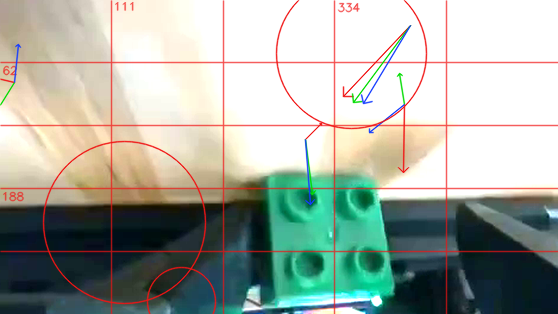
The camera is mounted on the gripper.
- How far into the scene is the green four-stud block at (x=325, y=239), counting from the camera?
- Looking through the camera, the green four-stud block at (x=325, y=239) is about 9.5 cm away.
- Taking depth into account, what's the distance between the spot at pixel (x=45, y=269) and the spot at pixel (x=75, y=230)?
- The Euclidean distance from the spot at pixel (x=45, y=269) to the spot at pixel (x=75, y=230) measures 1.1 cm.
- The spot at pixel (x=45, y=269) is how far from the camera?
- In this image, the depth of the spot at pixel (x=45, y=269) is roughly 10.3 cm.
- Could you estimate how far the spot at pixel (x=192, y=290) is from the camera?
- Relative to the camera, the spot at pixel (x=192, y=290) sits at a depth of 6.7 cm.
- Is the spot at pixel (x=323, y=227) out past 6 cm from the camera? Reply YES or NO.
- YES
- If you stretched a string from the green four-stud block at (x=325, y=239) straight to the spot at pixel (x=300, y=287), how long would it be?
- The segment joining the green four-stud block at (x=325, y=239) and the spot at pixel (x=300, y=287) has a length of 1.3 cm.
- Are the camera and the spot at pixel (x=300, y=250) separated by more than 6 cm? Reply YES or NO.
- YES
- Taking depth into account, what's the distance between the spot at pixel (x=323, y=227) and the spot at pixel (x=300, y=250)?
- The distance from the spot at pixel (x=323, y=227) to the spot at pixel (x=300, y=250) is 0.9 cm.
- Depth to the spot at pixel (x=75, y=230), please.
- From the viewpoint of this photo, the spot at pixel (x=75, y=230) is 10.5 cm away.
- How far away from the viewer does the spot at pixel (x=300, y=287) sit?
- Measured from the camera, the spot at pixel (x=300, y=287) is 9.1 cm away.
